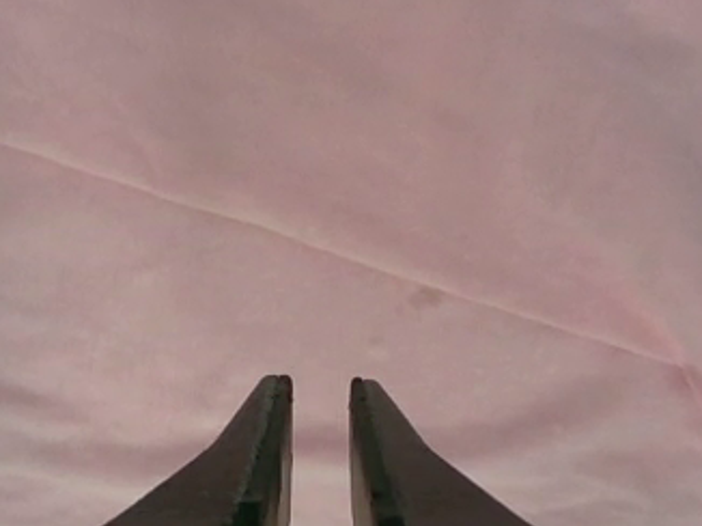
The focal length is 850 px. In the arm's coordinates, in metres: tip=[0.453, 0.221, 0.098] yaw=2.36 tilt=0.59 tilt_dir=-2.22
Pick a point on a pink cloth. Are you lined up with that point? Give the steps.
Pink cloth: pixel (556, 98)
Going straight down, the gripper lands at: (348, 275)
Error right in the picture ≈ 0.052 m
Error up in the picture ≈ 0.047 m
Picture right, in the arm's axes = (cos(yaw), sin(yaw)) = (cos(2.36), sin(2.36)) = (-0.710, 0.704)
Picture up, in the arm's axes = (-sin(yaw), cos(yaw)) = (-0.704, -0.710)
Move = error right · picture right + error up · picture up = 0.052 · (-0.710, 0.704) + 0.047 · (-0.704, -0.710) = (-0.070, 0.003) m
Goal = tip + move = (0.453, 0.221) + (-0.070, 0.003) = (0.383, 0.224) m
Length of the move = √((-0.070)² + 0.003²) = 0.070 m
Lined up (within 0.02 m)? 0.070 ≥ 0.02, so no
